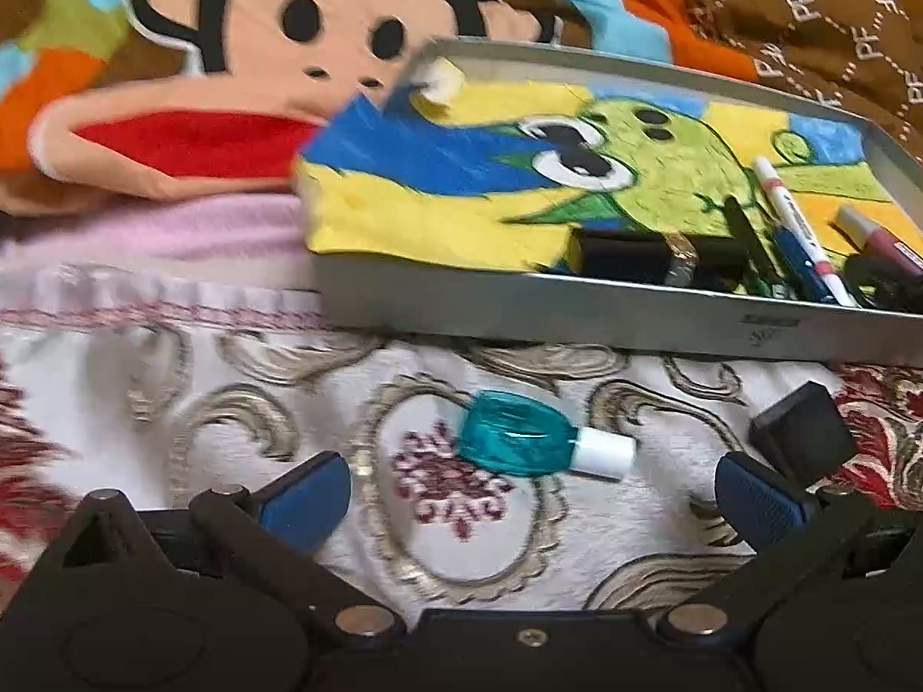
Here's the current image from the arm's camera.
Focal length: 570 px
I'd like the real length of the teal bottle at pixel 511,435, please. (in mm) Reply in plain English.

From one end to the other, the teal bottle at pixel 511,435 is roughly 56 mm.

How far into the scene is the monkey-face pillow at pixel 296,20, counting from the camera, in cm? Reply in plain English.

The monkey-face pillow at pixel 296,20 is at a depth of 33.4 cm.

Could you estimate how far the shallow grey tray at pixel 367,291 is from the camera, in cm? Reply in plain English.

The shallow grey tray at pixel 367,291 has a depth from the camera of 20.0 cm.

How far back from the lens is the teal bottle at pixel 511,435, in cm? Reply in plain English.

The teal bottle at pixel 511,435 appears at a camera distance of 18.0 cm.

